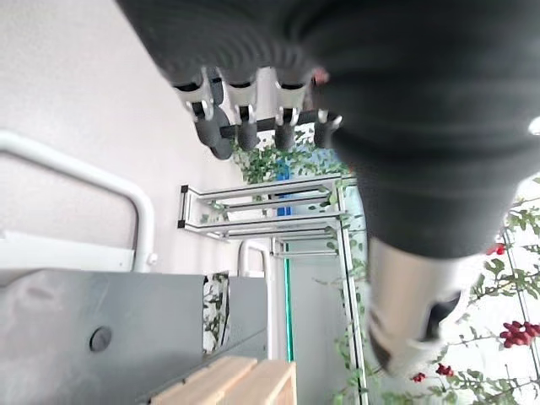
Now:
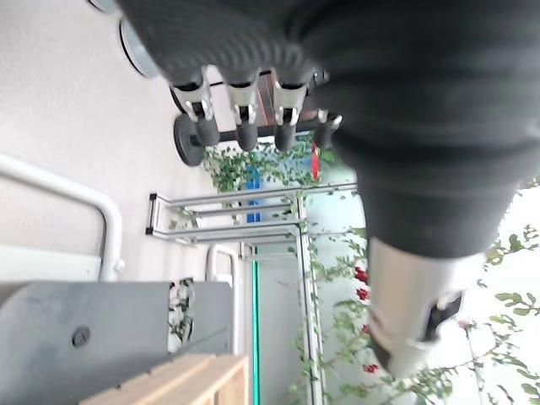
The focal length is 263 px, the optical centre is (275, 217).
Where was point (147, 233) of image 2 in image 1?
[179, 226]
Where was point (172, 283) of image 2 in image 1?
[205, 278]
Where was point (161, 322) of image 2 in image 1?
[196, 321]
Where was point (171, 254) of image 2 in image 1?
[203, 249]
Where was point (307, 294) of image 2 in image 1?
[352, 295]
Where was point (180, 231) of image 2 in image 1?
[212, 225]
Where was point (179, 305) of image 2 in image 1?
[213, 302]
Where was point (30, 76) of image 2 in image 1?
[60, 61]
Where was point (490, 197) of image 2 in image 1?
on the gripper
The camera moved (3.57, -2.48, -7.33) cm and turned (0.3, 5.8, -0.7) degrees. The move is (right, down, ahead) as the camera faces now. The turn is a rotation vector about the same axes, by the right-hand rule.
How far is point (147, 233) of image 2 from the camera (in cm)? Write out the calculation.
In image 1: (179, 226)
Lens distortion: small
Without the rotation = (179, 226) rotated by (-0.3, -5.8, 0.7) degrees = (147, 226)
Shift in y = 226 - 233 = -7 px, too small to triangulate
Depth ≈ 97.9 cm
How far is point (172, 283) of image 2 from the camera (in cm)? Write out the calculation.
In image 1: (205, 278)
Lens distortion: small
Without the rotation = (205, 278) rotated by (-0.3, -5.8, 0.7) degrees = (175, 280)
Shift in x = 175 - 172 = 3 px, too small to triangulate
Depth ≈ 47.1 cm
